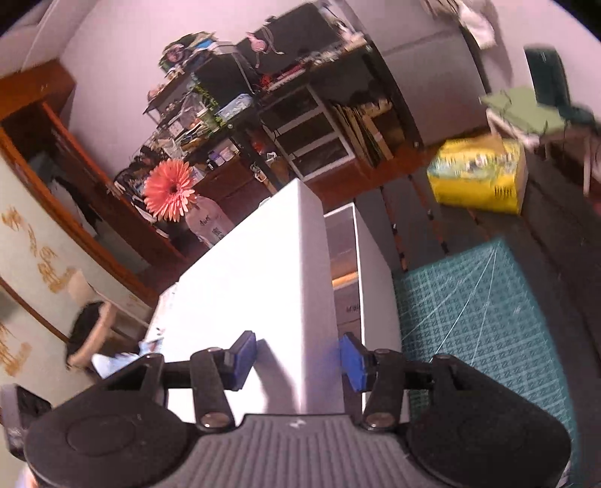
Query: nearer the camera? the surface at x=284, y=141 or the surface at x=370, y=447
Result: the surface at x=370, y=447
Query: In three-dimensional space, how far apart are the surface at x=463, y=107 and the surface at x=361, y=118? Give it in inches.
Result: ~24.3 inches
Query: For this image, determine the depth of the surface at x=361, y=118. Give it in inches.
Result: ~54.7 inches
